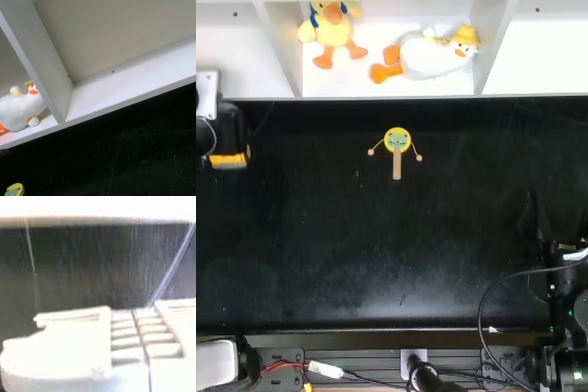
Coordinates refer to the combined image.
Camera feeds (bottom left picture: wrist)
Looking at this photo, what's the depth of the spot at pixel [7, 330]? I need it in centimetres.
That's 20.7 centimetres.
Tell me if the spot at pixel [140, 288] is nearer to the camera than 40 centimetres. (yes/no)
yes
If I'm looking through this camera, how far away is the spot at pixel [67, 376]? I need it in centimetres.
Depth: 6.6 centimetres.
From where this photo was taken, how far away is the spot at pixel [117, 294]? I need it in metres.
I'd estimate 0.207 metres.
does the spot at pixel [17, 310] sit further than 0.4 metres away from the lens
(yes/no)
no
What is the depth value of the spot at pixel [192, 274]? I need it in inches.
That's 8.1 inches.
